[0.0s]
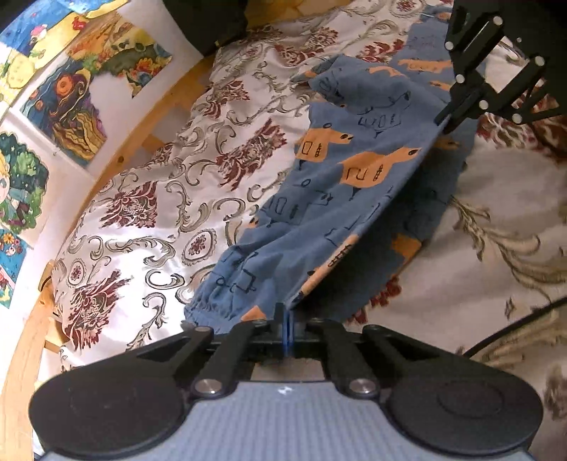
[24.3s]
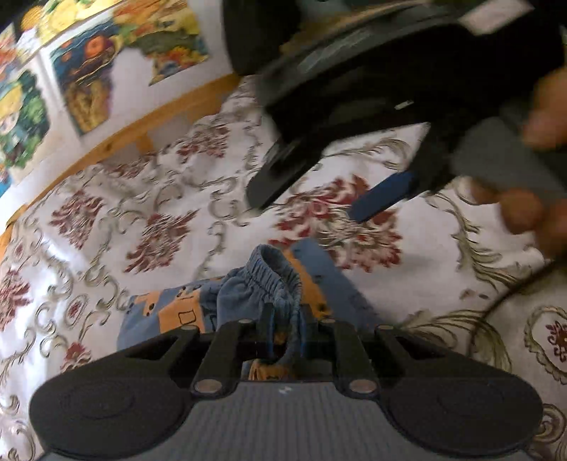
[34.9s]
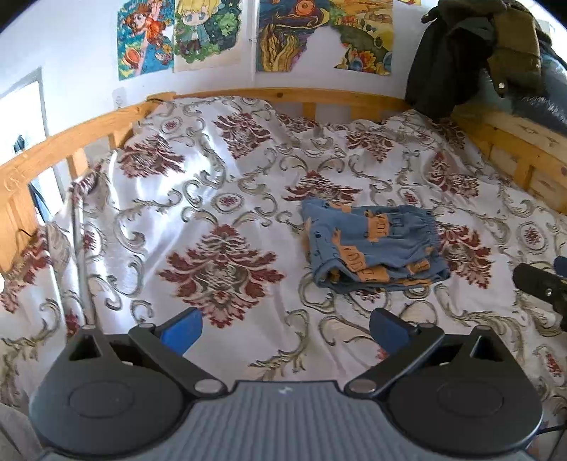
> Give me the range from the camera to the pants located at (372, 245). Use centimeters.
37.1
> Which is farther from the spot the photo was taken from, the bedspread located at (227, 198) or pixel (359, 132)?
pixel (359, 132)
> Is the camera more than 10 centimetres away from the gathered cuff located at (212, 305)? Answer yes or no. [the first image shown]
yes
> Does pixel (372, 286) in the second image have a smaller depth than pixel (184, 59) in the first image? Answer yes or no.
yes
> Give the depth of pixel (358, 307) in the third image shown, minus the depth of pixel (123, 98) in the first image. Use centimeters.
-37.6
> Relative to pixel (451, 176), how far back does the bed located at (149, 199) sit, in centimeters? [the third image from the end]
34.9
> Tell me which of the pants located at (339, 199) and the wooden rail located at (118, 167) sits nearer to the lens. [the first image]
pants
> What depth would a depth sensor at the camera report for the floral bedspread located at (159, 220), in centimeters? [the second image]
48.9
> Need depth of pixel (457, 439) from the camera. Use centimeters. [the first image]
3.3
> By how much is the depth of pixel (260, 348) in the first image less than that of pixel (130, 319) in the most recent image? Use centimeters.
13.2
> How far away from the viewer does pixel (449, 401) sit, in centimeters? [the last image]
4.6
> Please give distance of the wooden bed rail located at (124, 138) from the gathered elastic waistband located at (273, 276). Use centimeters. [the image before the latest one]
81.6
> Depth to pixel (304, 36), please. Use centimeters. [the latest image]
75.3
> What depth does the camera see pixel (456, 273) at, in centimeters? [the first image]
13.9
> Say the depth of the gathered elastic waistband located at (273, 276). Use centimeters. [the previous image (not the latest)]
15.4
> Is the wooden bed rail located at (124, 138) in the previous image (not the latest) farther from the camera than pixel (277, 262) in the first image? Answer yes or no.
yes
